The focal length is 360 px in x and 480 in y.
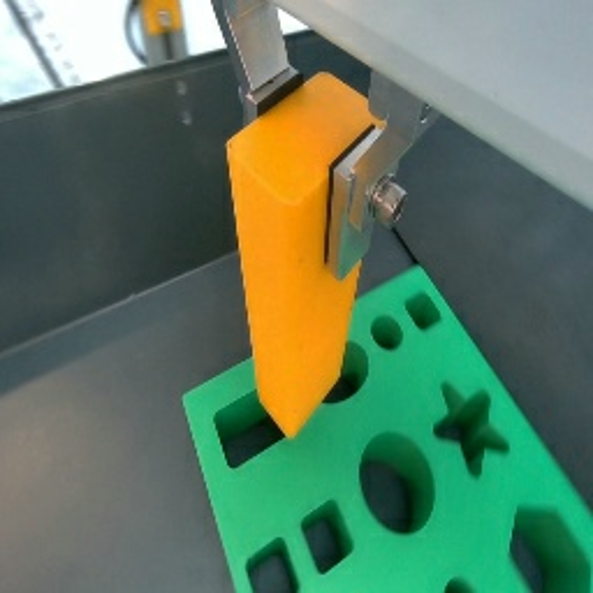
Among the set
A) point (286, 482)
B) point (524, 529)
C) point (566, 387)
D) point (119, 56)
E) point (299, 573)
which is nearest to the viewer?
point (299, 573)

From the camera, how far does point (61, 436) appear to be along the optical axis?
0.297 metres

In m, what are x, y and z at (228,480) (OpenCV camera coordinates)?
(-0.042, 0.093, 0.243)

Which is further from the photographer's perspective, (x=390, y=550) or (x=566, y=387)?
(x=566, y=387)

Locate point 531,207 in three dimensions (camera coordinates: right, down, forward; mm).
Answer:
(222, -61, 329)

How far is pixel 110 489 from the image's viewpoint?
281 mm

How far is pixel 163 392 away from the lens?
320mm

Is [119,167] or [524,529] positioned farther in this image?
[119,167]

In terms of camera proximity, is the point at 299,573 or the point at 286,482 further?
the point at 286,482

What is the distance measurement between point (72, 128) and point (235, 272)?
17.3 centimetres

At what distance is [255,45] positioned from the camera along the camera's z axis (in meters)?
0.115

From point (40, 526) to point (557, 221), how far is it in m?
0.460

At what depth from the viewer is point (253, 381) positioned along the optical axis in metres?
0.276

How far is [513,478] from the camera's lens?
0.254 meters

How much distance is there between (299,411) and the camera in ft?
0.685

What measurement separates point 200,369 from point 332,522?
5.99 inches

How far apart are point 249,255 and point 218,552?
0.663 ft

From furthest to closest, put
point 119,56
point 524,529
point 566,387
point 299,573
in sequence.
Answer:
point 119,56, point 566,387, point 524,529, point 299,573

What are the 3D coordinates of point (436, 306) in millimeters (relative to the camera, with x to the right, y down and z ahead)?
(129, 7, 318)

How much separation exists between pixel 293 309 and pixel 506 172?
0.993ft

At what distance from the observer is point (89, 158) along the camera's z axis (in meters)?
0.293

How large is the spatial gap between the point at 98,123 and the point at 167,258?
0.112 meters

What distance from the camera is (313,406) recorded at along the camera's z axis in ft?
0.730
